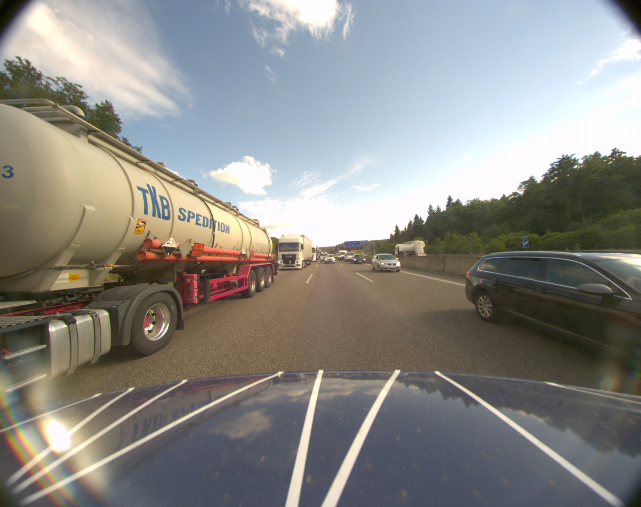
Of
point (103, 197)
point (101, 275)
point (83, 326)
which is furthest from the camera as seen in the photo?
point (101, 275)

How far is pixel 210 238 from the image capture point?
587 centimetres

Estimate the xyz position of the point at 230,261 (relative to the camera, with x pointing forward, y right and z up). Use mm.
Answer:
(7786, -3072, -275)

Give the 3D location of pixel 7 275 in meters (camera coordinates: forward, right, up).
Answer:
(2.51, -3.45, -0.24)

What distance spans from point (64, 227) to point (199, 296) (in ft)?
9.56

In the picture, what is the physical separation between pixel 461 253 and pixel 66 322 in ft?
162

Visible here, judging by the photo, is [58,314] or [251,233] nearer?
[58,314]

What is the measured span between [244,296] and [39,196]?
5975 mm

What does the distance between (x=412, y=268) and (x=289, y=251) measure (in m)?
12.2

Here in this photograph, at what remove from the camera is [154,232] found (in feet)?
13.3

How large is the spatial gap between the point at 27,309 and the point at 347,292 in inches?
337

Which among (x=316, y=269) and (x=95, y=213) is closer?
(x=95, y=213)

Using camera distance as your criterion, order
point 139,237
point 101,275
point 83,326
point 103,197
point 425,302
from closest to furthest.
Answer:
point 83,326
point 103,197
point 101,275
point 139,237
point 425,302

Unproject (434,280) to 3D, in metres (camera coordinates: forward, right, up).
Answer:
(12.50, 6.31, -1.52)

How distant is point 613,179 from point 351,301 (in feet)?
282

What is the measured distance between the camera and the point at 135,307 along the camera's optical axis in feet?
11.0

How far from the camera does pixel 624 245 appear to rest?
28.2 meters

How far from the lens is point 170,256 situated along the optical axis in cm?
412

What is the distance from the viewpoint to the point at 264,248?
11.1 m

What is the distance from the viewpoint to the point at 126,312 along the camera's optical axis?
323 cm

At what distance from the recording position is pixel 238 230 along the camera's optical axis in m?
7.99

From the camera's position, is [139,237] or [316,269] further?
[316,269]

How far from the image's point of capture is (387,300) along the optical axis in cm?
779
